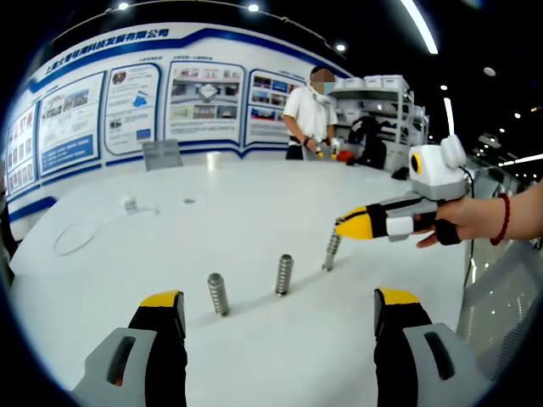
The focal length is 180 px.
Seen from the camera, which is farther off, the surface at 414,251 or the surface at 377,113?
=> The surface at 377,113.
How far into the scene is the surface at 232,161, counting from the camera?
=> Approximately 7 feet.
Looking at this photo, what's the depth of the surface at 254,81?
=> Approximately 6 feet.
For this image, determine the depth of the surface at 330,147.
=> Approximately 5 feet.
